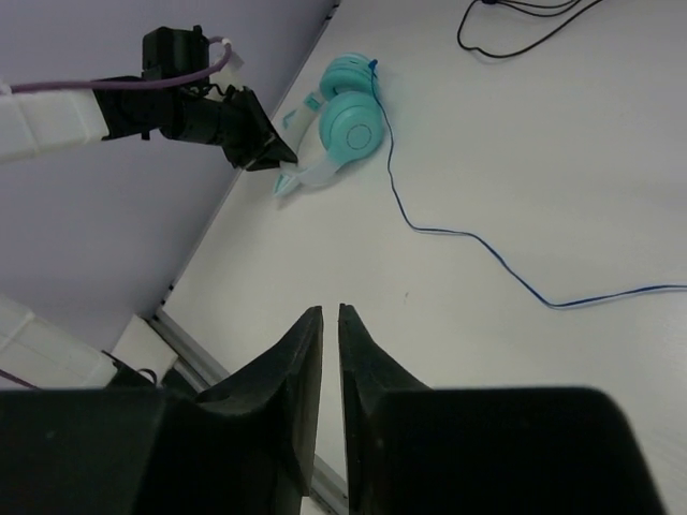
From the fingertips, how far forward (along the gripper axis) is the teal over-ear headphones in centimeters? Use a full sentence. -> The teal over-ear headphones lie ahead of the gripper tips, along the gripper axis, by 38 cm.
